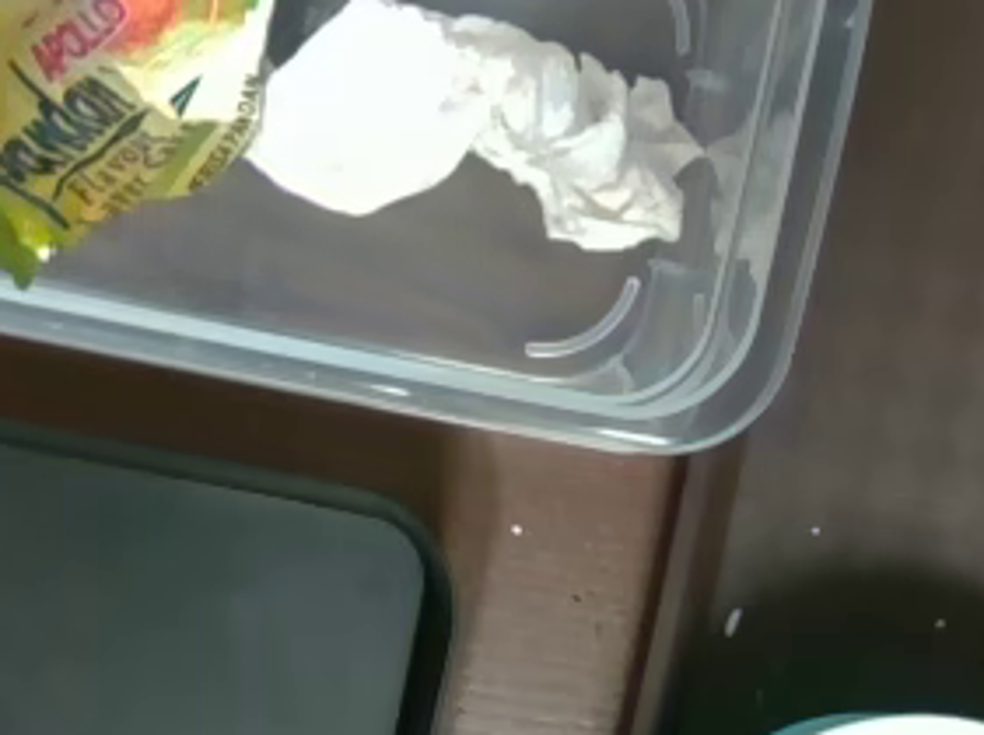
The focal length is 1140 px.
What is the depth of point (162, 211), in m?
0.264
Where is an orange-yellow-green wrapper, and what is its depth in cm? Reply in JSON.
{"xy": [50, 99], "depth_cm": 21.1}
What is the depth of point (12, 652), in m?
0.266
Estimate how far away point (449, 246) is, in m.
0.271
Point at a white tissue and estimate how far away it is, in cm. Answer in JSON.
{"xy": [407, 89], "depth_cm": 23.9}
